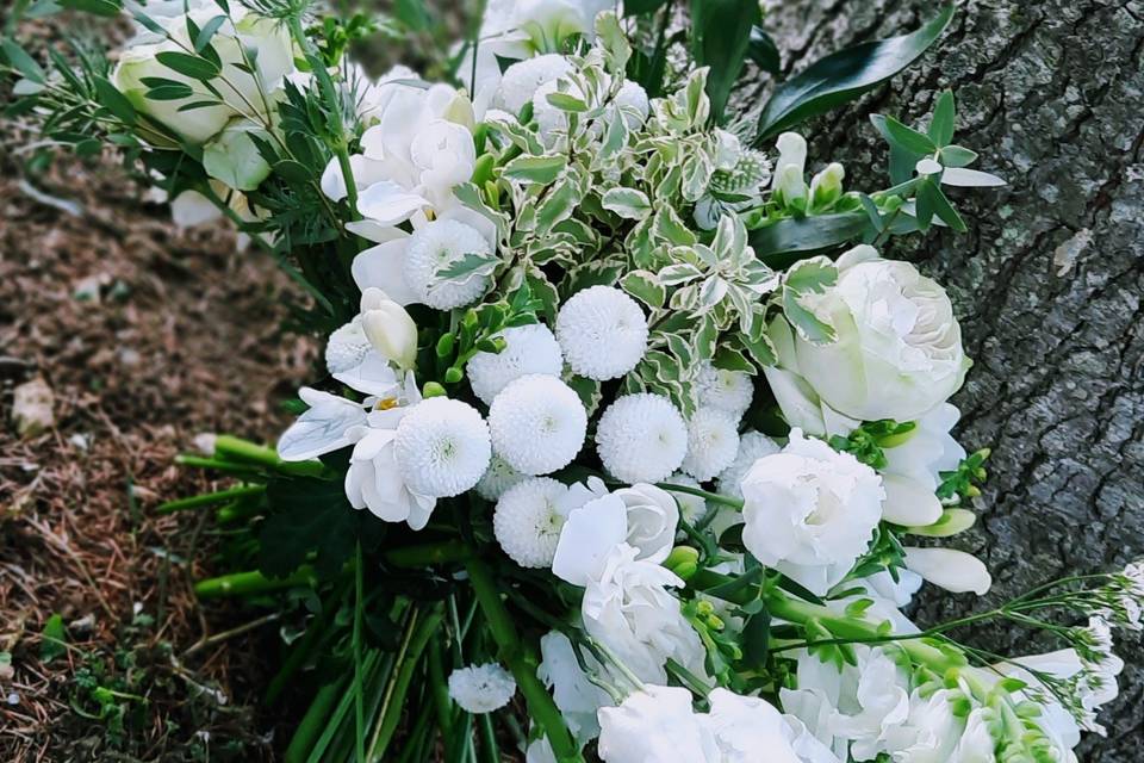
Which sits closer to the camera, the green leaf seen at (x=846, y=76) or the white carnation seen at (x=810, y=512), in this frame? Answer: the white carnation
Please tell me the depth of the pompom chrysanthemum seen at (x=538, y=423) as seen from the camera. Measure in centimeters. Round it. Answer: about 58 cm
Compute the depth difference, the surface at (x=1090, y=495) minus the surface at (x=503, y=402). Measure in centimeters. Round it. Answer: about 12 cm
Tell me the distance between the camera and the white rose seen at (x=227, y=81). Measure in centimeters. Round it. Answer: about 65 cm
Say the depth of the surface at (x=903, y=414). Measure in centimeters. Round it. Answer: about 62 cm
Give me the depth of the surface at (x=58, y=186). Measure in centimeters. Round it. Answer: about 100 cm
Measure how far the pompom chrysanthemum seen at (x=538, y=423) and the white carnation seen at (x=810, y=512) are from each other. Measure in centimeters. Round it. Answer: about 10 cm
